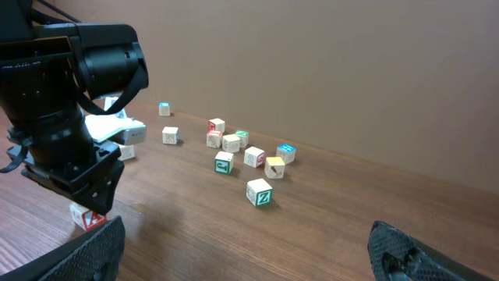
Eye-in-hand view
Decreasing the gripper's distance from the pale wooden cube near (259, 191) requires a lateral move to the right.
Side of the letter-A cube near (224, 158) the gripper is on (as seen in the image): right
